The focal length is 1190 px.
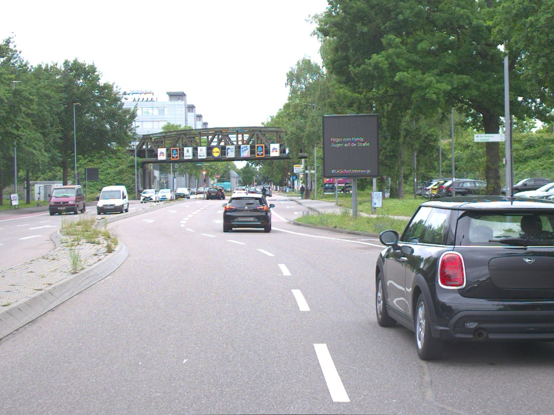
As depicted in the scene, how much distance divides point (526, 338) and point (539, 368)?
88 centimetres

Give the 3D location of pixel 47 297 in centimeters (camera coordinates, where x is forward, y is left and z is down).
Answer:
(1425, 275, 108)

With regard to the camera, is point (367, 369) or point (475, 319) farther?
point (367, 369)

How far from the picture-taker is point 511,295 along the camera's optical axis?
9.27 metres

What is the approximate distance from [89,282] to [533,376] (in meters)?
9.11

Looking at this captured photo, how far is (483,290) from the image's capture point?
9.27m

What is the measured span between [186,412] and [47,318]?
5.86 m

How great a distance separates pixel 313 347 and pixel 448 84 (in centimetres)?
3190

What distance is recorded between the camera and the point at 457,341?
929cm

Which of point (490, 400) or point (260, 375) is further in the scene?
point (260, 375)

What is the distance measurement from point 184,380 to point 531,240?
2942mm

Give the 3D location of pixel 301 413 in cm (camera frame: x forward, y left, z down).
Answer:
(787, -16, 136)

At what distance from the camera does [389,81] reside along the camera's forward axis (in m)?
44.2

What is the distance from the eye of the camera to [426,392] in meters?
8.76

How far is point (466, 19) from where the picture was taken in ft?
143

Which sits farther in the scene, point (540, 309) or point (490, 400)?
point (540, 309)

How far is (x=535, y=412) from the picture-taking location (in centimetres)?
799

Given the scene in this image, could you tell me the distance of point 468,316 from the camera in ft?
30.9

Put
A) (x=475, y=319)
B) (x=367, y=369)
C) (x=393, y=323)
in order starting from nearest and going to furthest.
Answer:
(x=475, y=319)
(x=367, y=369)
(x=393, y=323)

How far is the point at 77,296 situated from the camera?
15.7 metres

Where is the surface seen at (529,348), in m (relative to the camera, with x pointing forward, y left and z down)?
(9.25, -1.97, 1.09)

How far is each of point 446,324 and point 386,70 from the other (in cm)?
3425

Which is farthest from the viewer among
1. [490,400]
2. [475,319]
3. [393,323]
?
[393,323]
